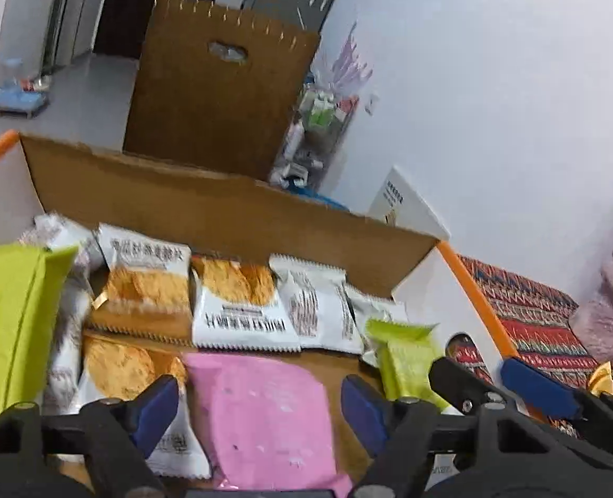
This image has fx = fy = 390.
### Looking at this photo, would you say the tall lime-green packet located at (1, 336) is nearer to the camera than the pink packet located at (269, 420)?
yes

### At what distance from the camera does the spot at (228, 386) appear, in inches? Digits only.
6.9

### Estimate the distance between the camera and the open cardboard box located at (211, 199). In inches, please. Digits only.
9.9

